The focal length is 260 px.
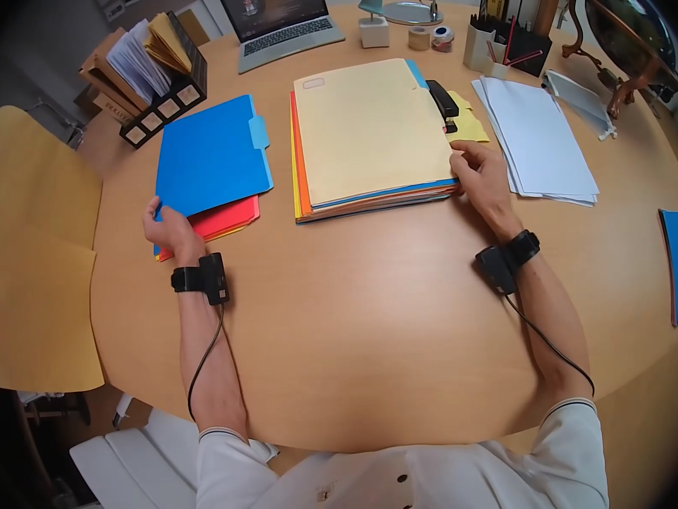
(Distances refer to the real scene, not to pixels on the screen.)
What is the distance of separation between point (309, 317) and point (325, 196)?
17.0 cm

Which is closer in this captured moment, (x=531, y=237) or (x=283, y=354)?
(x=531, y=237)

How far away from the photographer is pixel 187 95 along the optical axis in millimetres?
503

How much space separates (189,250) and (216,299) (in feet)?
0.27

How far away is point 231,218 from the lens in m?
0.41

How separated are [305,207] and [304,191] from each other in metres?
0.02

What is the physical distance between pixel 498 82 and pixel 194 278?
2.249 feet

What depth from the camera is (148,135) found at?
0.55 meters

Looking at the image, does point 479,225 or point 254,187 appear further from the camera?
point 254,187

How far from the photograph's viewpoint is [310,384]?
1.074 ft

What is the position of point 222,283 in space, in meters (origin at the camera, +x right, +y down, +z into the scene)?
(-0.163, 0.042, 0.340)

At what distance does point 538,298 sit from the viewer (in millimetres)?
261

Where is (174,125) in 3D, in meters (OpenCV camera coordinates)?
(-0.380, -0.297, 0.460)

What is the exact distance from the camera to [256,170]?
426 millimetres

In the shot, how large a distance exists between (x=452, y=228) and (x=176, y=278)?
1.359 feet

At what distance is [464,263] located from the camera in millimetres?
341

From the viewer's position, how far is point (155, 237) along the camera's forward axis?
336 mm

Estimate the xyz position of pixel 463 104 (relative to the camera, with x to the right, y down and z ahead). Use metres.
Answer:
(0.244, -0.292, 0.408)

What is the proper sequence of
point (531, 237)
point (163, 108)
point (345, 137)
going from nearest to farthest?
point (531, 237)
point (345, 137)
point (163, 108)

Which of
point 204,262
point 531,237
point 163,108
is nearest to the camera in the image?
point 531,237

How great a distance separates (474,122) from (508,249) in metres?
0.26

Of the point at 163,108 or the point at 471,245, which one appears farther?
the point at 163,108

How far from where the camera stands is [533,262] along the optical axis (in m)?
0.27
